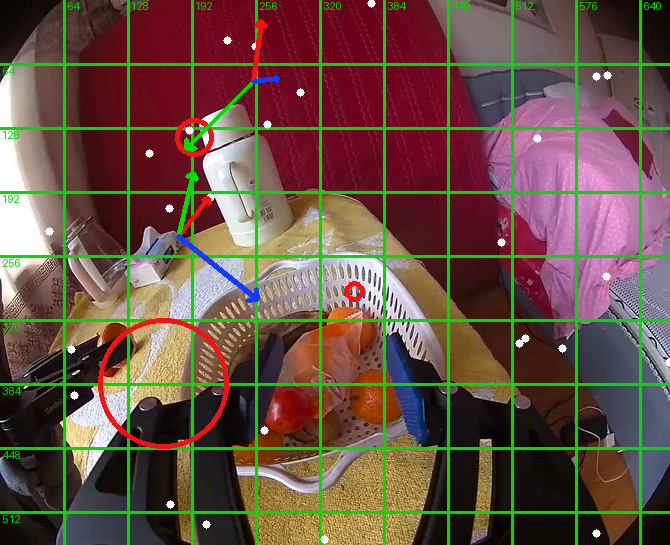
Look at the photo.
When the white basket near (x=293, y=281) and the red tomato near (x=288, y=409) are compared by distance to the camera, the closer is the red tomato.
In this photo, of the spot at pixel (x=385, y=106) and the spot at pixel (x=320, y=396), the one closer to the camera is the spot at pixel (x=320, y=396).
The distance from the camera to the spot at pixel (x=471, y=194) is ninety-four centimetres.
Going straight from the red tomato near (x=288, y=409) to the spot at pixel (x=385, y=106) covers one hundred one centimetres.
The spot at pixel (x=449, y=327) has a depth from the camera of twenty-two centimetres.
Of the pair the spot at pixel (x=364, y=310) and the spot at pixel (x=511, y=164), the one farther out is the spot at pixel (x=511, y=164).
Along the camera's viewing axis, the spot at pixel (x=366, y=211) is forty-six centimetres out.
